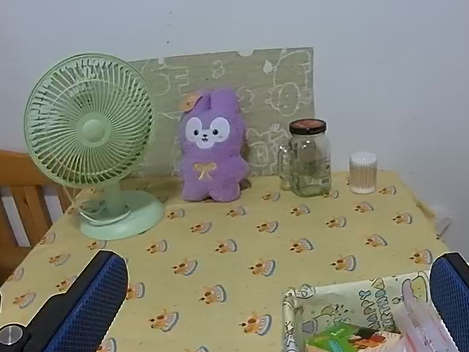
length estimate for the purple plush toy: 220 millimeters
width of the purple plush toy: 119 millimeters
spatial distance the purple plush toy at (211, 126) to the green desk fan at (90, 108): 263 millimeters
